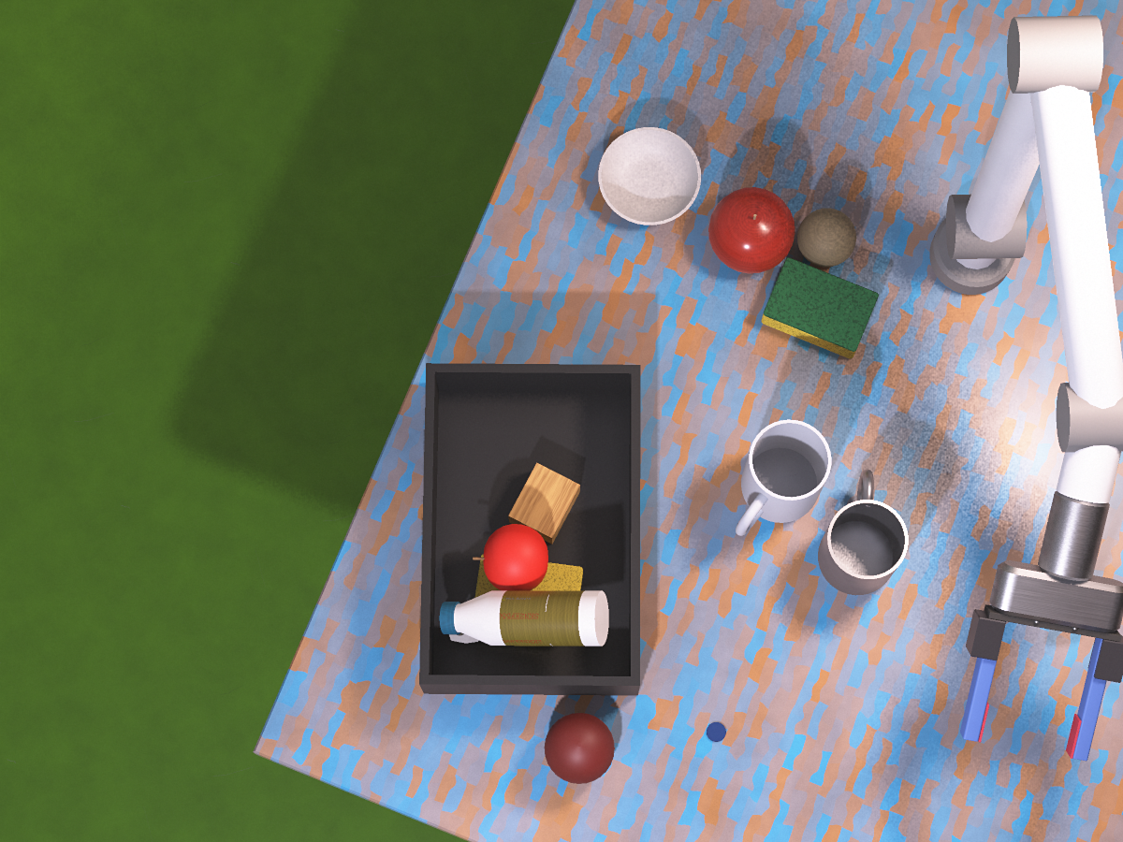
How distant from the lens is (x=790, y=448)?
2.420 meters

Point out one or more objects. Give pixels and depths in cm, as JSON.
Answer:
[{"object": "ball", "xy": [579, 747], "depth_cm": 230.0}, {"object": "sponge", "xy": [819, 308], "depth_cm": 242.2}]

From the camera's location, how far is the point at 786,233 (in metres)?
2.410

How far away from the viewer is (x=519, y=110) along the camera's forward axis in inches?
134.39

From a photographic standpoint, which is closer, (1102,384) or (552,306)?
(1102,384)

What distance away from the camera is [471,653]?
238.2cm

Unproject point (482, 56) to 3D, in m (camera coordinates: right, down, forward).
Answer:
(-0.107, -0.492, 3.431)

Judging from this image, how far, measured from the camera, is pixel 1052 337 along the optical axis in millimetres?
2451

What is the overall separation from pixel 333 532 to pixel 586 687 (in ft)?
3.368

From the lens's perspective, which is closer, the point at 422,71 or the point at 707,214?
the point at 707,214

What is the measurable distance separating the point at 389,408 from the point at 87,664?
509 mm

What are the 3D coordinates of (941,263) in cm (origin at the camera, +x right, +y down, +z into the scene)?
(36.4, -15.1, 243.2)

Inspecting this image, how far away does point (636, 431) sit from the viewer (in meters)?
2.355

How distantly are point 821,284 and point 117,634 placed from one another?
123.4cm

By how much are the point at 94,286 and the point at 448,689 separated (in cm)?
121.6

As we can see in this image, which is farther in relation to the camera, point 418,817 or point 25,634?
point 25,634

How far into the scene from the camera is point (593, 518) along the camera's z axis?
241.0cm

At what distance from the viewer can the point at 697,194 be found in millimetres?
2456
